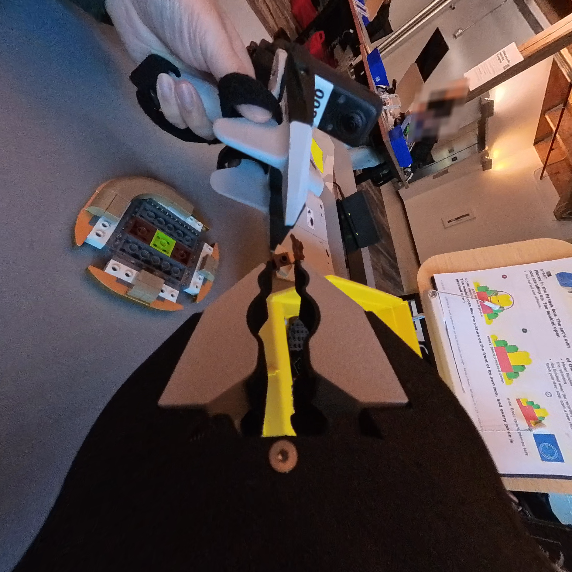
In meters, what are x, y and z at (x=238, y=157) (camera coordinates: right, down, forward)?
(-0.038, -0.102, 0.194)

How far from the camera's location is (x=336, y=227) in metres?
0.53

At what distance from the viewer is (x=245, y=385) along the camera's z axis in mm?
69

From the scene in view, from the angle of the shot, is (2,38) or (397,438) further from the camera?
(2,38)

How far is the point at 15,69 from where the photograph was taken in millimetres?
152

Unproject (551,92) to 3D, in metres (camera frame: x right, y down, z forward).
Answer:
(4.782, -3.494, 4.382)

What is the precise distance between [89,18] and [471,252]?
552 mm

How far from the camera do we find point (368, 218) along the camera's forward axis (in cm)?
57.4

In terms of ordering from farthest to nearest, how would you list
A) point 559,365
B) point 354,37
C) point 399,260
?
point 399,260
point 354,37
point 559,365

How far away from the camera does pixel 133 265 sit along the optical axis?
167 mm

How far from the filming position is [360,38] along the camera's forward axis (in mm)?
2283

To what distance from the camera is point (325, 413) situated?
7.3 centimetres

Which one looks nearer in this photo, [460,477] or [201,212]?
[460,477]

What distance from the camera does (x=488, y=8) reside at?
450.5cm

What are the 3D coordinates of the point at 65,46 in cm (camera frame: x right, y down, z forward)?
(-16.1, -17.5, 17.8)

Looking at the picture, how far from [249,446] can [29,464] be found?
0.14 m

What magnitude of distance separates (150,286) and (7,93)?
0.454 ft

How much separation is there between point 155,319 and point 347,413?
16.1cm

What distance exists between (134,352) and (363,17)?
4001 mm

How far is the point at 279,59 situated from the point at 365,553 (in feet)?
0.83

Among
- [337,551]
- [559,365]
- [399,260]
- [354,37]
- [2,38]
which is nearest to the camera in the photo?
[337,551]

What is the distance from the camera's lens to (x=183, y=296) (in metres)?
0.20

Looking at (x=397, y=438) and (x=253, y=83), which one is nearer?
(x=397, y=438)
